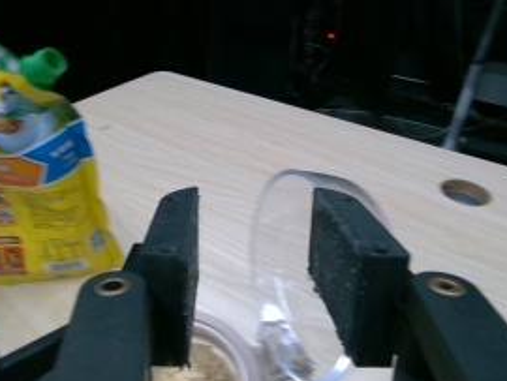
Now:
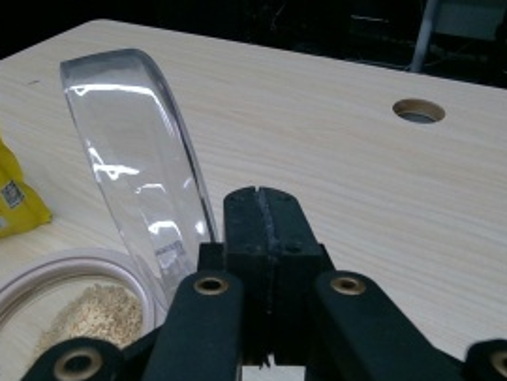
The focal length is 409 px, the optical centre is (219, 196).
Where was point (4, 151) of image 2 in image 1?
[98, 203]
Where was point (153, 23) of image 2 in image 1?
[201, 68]
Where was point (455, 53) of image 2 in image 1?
[495, 120]
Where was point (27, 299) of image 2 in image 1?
hidden
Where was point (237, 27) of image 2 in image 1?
[281, 78]
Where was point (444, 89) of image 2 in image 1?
[491, 172]
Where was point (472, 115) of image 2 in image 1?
out of view
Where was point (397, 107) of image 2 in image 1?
[444, 186]
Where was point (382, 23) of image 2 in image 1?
[422, 84]
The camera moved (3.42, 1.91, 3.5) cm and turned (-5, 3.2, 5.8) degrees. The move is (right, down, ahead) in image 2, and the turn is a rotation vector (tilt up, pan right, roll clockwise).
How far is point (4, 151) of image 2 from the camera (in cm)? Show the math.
Match in image 1: (98, 203)
Lens distortion: small
With the camera's turn undone = (98, 203) rotated by (5, -3.2, -5.8) degrees = (72, 181)
Shift in x = 72 - 4 = 68 px
Pixels from centre = 72 - 219 = -147 px
Depth = (focal length × move right - pixels from centre × move ahead) / shift = (409 × 3.42 - (-147) × 3.5) / 68 = (1398.78 - (-514.5)) / 68 = 1913.28 / 68 = 28.1 cm
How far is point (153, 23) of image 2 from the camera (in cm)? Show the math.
Match in image 1: (201, 68)
Lens distortion: small
With the camera's turn undone = (201, 68) rotated by (5, -3.2, -5.8) degrees = (162, 31)
Shift in x = 162 - 153 = 9 px, too small to triangulate
Estimated depth ≈ 163.7 cm
